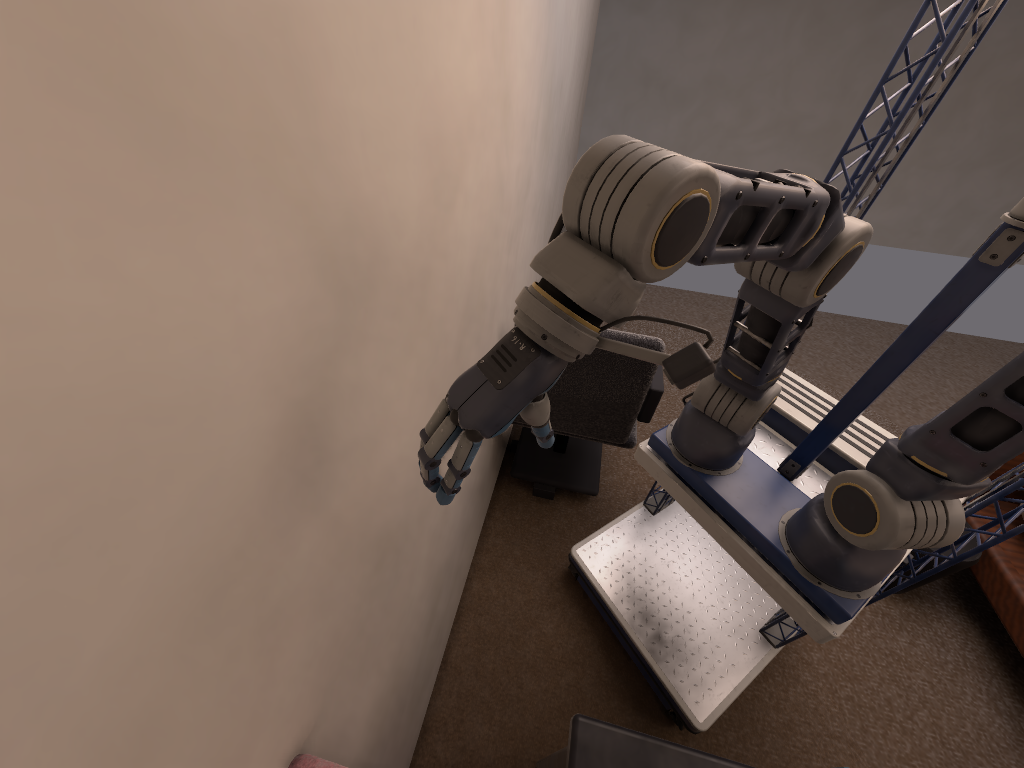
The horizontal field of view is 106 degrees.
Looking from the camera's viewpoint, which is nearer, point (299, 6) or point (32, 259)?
point (32, 259)

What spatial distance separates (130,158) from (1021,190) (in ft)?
20.050

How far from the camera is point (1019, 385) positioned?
43.1 cm

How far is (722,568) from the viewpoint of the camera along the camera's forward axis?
54.95 inches

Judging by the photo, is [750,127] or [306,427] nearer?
[306,427]

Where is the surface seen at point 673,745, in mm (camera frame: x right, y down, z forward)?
(237, 531, 572)

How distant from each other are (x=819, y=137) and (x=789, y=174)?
469.6 cm

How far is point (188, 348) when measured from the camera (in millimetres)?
228

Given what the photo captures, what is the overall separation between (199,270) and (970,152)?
18.704ft

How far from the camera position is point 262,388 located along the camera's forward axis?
291 mm

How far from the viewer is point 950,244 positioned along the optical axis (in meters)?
3.943

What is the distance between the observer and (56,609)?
18.9 centimetres

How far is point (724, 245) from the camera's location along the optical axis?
12.52 inches

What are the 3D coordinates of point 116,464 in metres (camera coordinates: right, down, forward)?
(-0.206, 0.042, 0.203)

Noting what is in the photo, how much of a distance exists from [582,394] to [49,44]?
1189 mm

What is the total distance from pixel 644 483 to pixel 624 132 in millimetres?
3707

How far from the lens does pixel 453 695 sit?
1.241m

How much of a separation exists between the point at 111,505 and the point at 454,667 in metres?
1.400

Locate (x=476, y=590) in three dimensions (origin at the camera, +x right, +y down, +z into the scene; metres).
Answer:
(-0.134, 0.779, 1.468)

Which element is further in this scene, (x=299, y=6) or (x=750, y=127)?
(x=750, y=127)

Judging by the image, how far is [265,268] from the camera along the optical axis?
0.272 meters

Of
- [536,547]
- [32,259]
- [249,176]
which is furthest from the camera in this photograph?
[536,547]

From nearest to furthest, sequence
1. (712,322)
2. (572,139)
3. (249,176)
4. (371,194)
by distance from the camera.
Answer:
(249,176) → (371,194) → (572,139) → (712,322)
